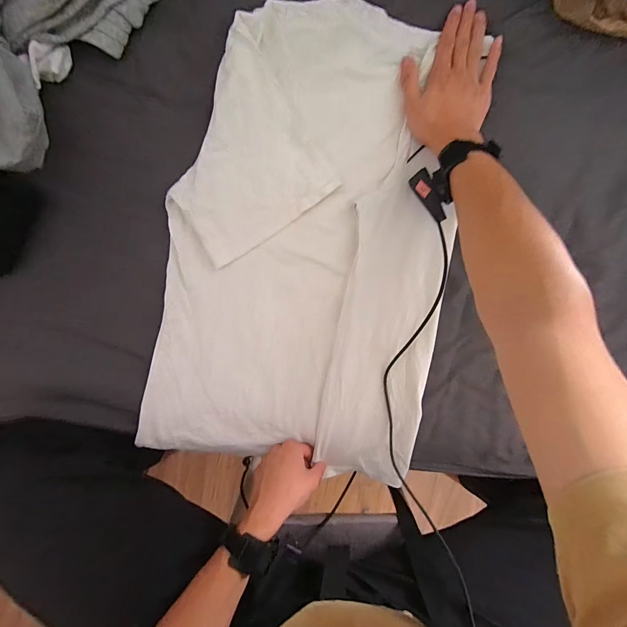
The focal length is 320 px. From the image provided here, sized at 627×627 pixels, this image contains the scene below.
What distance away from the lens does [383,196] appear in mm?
440

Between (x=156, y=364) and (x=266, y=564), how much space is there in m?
0.30

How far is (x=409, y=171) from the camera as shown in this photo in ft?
1.44

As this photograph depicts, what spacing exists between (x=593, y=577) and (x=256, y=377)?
0.41 metres

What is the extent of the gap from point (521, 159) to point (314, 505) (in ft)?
3.30

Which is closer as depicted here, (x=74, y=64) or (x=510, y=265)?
(x=510, y=265)

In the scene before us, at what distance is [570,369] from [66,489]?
551 millimetres

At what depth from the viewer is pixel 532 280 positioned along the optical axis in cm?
25.7

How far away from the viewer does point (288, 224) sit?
0.46 meters

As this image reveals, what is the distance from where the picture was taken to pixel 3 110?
0.36m

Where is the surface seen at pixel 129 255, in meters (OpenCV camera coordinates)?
(-0.346, -0.110, 0.609)

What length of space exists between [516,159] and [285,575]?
0.65m

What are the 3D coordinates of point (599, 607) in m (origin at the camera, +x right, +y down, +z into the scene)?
(0.148, 0.152, 0.163)

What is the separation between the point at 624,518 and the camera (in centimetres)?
16.7

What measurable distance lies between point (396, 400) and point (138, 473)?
0.39m

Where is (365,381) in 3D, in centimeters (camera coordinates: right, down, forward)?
(8.1, 10.4, 49.1)

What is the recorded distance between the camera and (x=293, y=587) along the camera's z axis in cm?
41.0

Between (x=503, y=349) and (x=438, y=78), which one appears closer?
(x=503, y=349)

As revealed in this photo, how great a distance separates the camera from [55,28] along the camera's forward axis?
381mm

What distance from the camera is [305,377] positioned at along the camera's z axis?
1.631 ft

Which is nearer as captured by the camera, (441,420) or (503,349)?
(503,349)

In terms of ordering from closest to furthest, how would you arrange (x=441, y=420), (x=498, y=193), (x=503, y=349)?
(x=503, y=349) < (x=498, y=193) < (x=441, y=420)

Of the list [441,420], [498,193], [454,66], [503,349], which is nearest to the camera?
[503,349]
